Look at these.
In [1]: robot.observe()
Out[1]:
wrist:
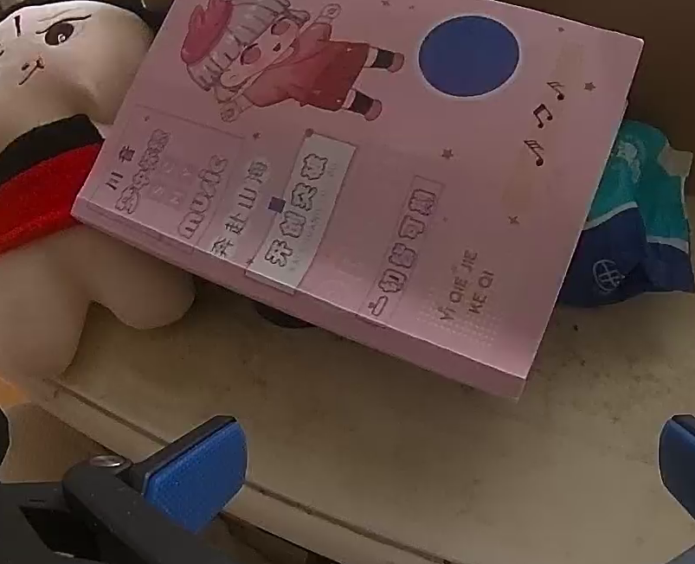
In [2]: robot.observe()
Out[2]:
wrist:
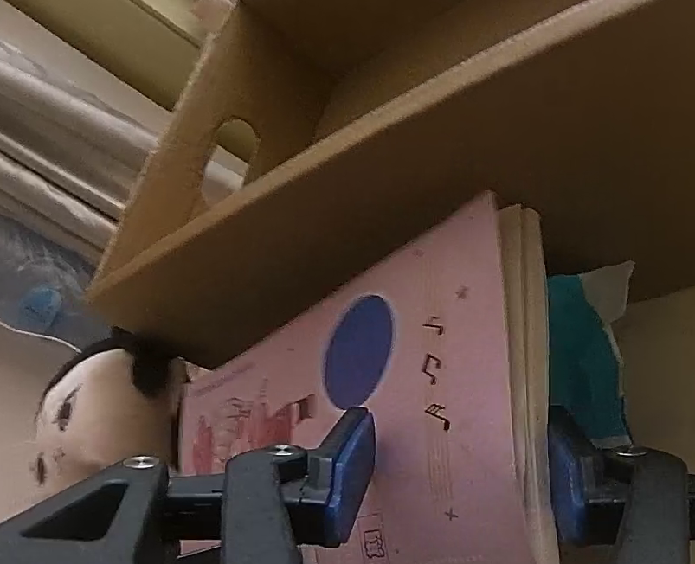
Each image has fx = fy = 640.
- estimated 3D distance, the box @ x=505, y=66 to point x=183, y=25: 1295 mm.
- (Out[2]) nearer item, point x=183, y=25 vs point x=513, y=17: Point x=513, y=17.
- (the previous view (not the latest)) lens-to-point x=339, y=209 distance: 228 mm.
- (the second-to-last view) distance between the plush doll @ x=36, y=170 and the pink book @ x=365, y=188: 156 mm.
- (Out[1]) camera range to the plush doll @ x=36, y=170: 269 mm.
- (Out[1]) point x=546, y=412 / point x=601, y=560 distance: 61 mm.
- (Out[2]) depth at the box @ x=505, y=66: 129 mm.
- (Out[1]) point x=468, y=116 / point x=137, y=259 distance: 150 mm.
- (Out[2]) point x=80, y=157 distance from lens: 1114 mm.
